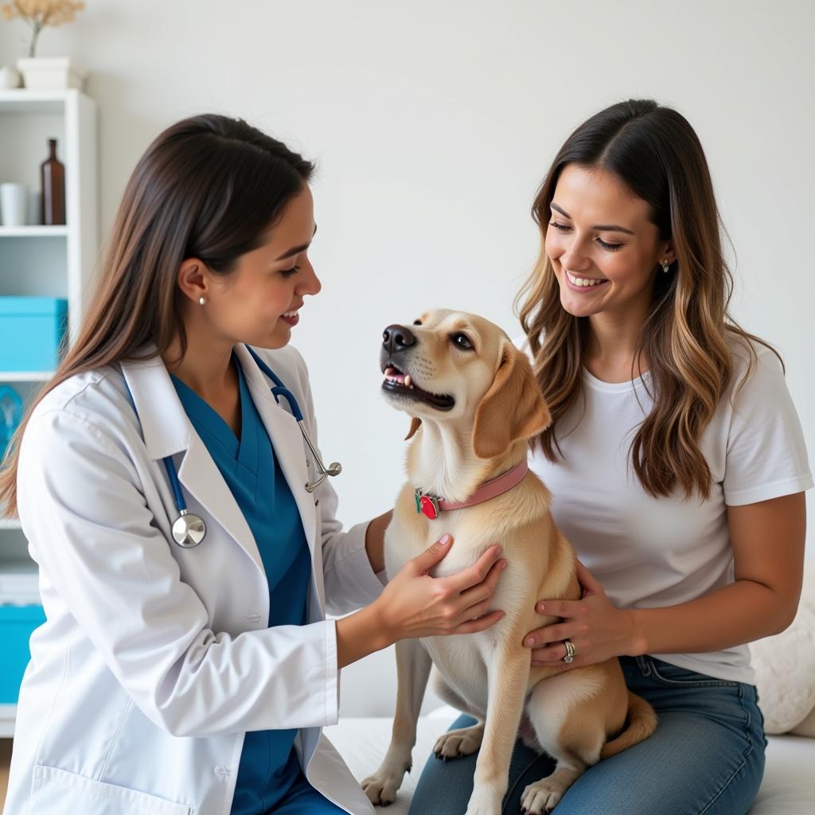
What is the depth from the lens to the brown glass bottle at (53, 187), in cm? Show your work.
Opposite edges: (53, 138), (53, 225)
Actual size across the view ≈ 29.9 cm
Size in pixels = 225 − 138 = 87 px
Focal length ≈ 920 px
Distance = focal length × actual size ÷ size in pixels = 920 × 29.9 ÷ 87 = 316.2 cm
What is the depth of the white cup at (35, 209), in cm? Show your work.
Opposite edges: (36, 190), (34, 225)
Actual size across the view ≈ 12.4 cm
Size in pixels = √((36 − 34)² + (225 − 190)²) = 35 px
Distance = focal length × actual size ÷ size in pixels = 920 × 12.4 ÷ 35 = 325.9 cm
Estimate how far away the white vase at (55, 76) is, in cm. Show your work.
Opposite edges: (20, 74), (84, 75)
Actual size across the view ≈ 21.2 cm
Size in pixels = √((84 − 20)² + (75 − 74)²) = 64 px
Distance = focal length × actual size ÷ size in pixels = 920 × 21.2 ÷ 64 = 304.8 cm
